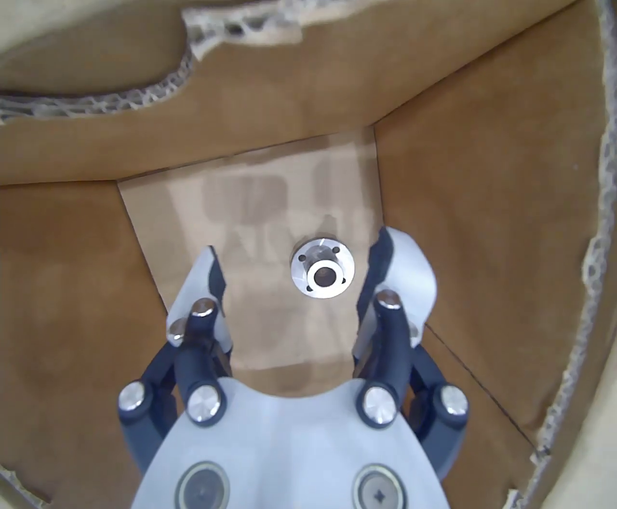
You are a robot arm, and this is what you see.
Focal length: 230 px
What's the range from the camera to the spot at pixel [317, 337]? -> 23.1 centimeters
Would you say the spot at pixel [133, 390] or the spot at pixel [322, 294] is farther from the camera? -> the spot at pixel [322, 294]
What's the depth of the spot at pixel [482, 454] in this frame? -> 11.1 centimeters
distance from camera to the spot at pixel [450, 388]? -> 6.7 centimeters
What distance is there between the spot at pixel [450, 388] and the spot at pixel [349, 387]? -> 3.4 centimeters
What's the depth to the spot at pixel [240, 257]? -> 20.6 centimeters
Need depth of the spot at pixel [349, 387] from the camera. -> 6.1 centimeters
